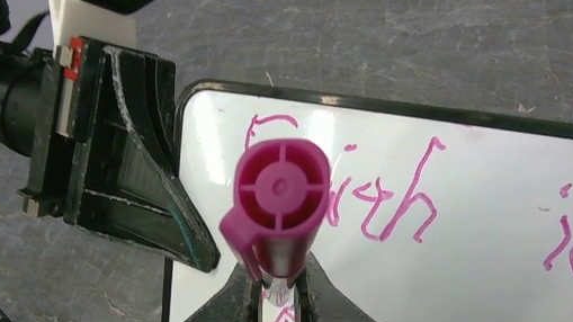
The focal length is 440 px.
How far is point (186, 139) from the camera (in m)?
0.236
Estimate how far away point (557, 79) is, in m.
0.351
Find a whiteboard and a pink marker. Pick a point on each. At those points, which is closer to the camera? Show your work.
Whiteboard: pixel (472, 226), depth ~ 17.9 cm
Pink marker: pixel (281, 185), depth ~ 6.1 cm
Compare the depths: 6.1 < 17.9
Answer: pink marker
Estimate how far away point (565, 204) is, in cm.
16.4
